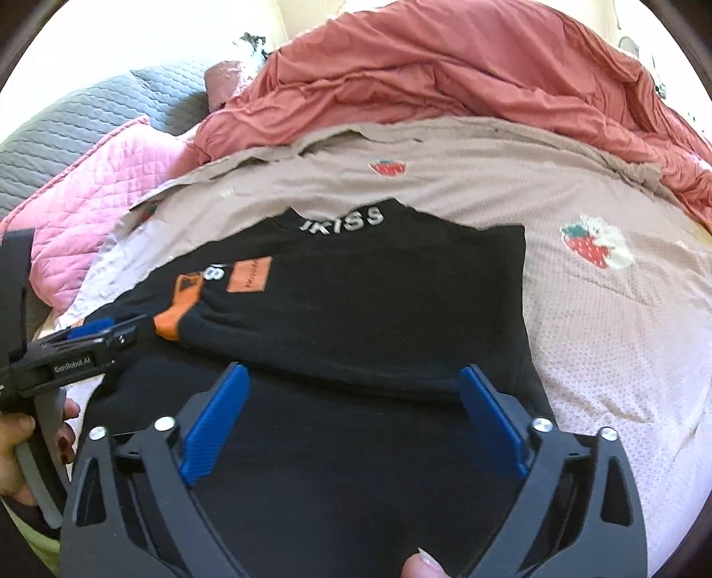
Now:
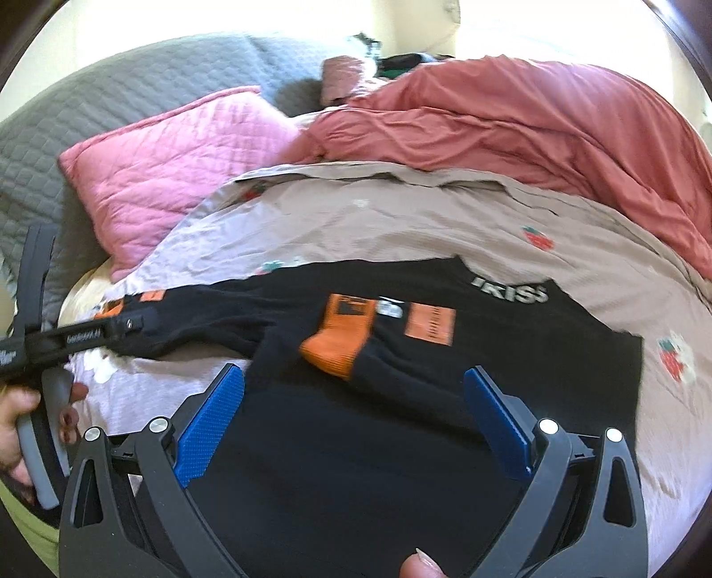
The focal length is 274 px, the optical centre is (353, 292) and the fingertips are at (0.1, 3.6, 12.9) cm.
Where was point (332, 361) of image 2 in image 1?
[168, 329]
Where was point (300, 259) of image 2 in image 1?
[170, 258]
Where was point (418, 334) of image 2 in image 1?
[237, 288]
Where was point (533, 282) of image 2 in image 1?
[361, 207]
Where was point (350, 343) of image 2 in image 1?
[180, 311]
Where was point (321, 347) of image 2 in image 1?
[162, 320]
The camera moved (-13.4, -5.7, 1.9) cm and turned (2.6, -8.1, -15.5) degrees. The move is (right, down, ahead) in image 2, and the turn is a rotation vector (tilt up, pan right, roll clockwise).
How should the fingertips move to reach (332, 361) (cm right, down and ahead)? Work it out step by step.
Same point in image 1: (168, 329)
Lens distortion: too large to triangulate
Depth ≈ 22.3 cm
Right of the camera = (x − centre x) × depth / focal length = (332 − 353) × 22.3 / 274 = -1.7 cm
Down from the camera = (y − centre y) × depth / focal length = (361 − 292) × 22.3 / 274 = 5.6 cm
From the fingertips = (right, down, depth) − fingertips = (-1.7, 5.6, 22.3) − (0.1, 3.6, 12.9) = (-1.8, 2.0, 9.4) cm
Between the fingers? no
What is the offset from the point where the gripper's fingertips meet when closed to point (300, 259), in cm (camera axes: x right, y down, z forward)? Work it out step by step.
Same point in image 1: (170, 258)
Lens distortion: too large to triangulate
Depth ≈ 37.3 cm
Right of the camera = (x − centre x) × depth / focal length = (300 − 353) × 37.3 / 274 = -7.2 cm
Down from the camera = (y − centre y) × depth / focal length = (259 − 292) × 37.3 / 274 = -4.5 cm
From the fingertips = (right, down, depth) − fingertips = (-7.2, -4.5, 37.3) − (0.1, 3.6, 12.9) = (-7.3, -8.1, 24.4) cm
Between the fingers? no
